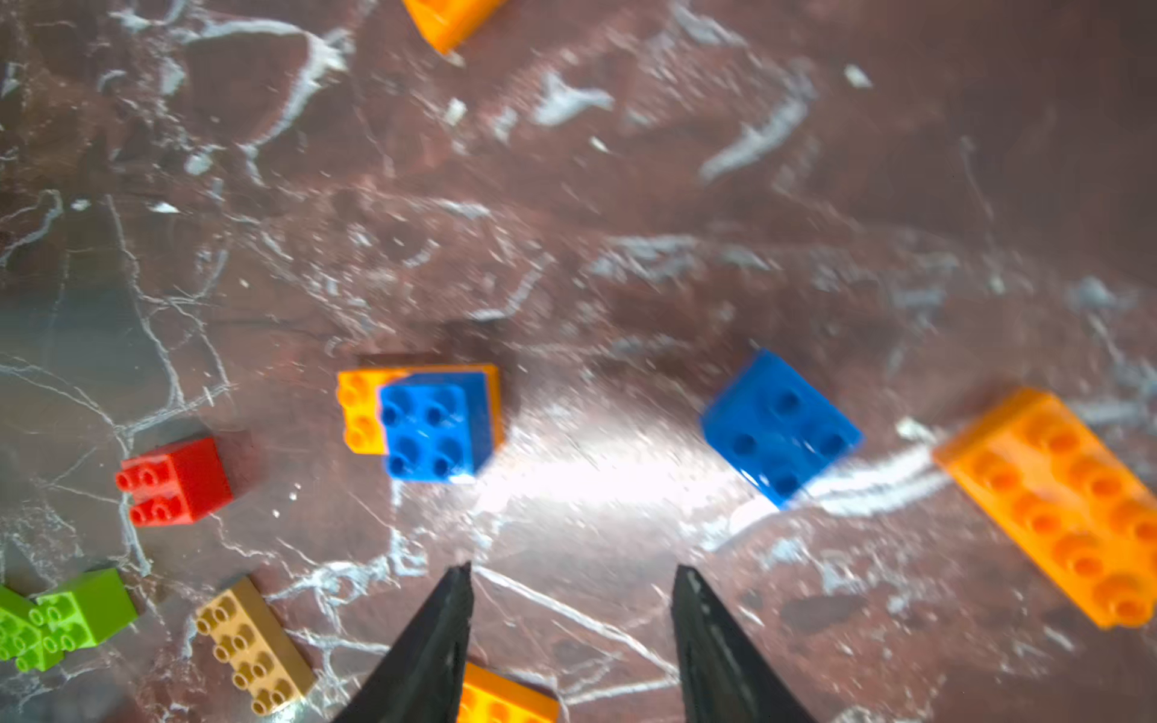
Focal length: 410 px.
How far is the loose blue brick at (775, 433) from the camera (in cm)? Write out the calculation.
Real size ≈ 3.1 cm
Edges: (741, 472), (816, 390)
Size in the image = sqrt((816 - 741)^2 + (472 - 390)^2) = 111 px
Distance = focal length * real size / size in the image = 410 * 3.1 / 111 = 11.5 cm
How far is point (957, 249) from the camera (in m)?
0.119
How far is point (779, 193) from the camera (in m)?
0.126
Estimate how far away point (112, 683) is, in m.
0.256
